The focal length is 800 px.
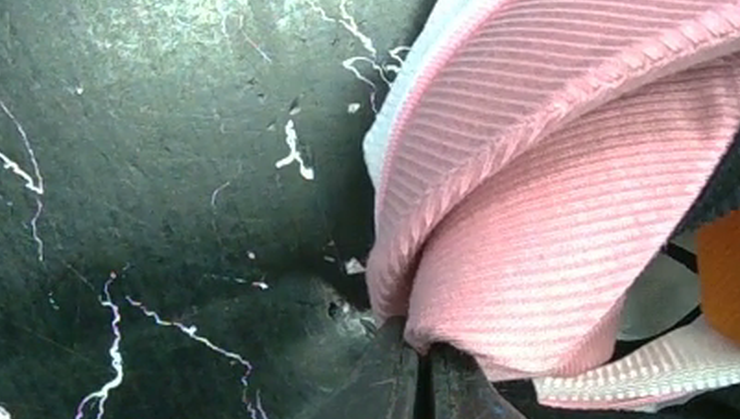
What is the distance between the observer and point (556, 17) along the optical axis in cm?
12.3

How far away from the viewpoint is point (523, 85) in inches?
4.74

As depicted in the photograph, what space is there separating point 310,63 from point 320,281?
5.8cm

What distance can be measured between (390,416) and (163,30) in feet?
0.457

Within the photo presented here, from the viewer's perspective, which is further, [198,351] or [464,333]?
[198,351]

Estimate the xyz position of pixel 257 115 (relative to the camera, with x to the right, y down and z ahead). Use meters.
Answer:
(-0.029, -0.024, 0.211)

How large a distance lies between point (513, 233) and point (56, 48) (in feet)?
0.436

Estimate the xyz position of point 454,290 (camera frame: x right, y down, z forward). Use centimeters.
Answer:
(1.3, 1.2, 12.0)

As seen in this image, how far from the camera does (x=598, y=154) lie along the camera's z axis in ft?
0.388

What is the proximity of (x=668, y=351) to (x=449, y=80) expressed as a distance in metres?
0.072

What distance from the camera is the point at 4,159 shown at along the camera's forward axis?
0.653 feet

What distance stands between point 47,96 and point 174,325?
0.064 meters

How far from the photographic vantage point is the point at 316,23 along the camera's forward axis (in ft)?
0.698

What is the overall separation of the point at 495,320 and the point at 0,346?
138 millimetres

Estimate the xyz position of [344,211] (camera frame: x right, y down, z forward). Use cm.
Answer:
(-0.6, 0.1, 21.8)

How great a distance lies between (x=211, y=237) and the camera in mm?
211

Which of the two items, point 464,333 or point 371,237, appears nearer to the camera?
point 464,333

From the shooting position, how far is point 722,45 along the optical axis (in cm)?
10.9

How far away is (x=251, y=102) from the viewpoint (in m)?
0.211

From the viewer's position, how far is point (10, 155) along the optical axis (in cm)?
19.9

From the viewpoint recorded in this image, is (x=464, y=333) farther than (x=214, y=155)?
No
